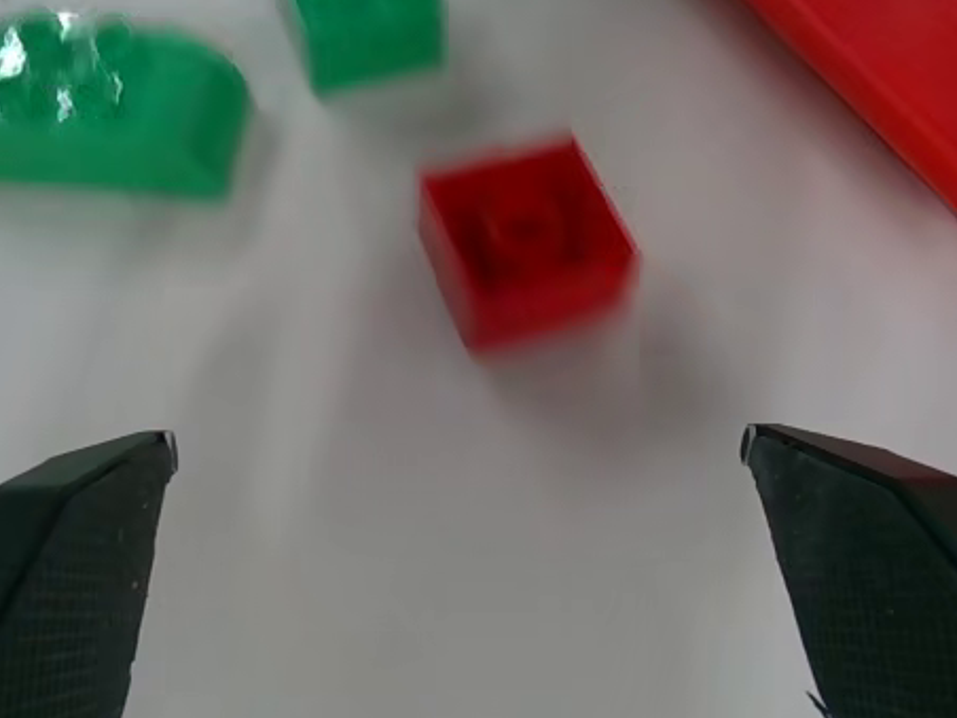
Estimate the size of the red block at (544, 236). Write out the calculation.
Real size ≈ 3.7 cm
Opposite edges: (434, 272), (617, 213)
Size in pixels = √((617 − 434)² + (272 − 213)²) = 192 px
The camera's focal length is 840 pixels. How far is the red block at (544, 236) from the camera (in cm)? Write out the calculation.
Depth = focal length × real size / size in pixels = 840 × 3.7 / 192 = 16.2 cm
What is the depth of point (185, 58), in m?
0.177
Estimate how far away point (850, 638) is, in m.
0.081
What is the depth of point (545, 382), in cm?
16.2
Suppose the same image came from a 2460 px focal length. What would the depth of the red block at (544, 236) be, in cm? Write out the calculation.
Depth = focal length × real size / size in pixels = 2460 × 3.7 / 192 = 47.4 cm
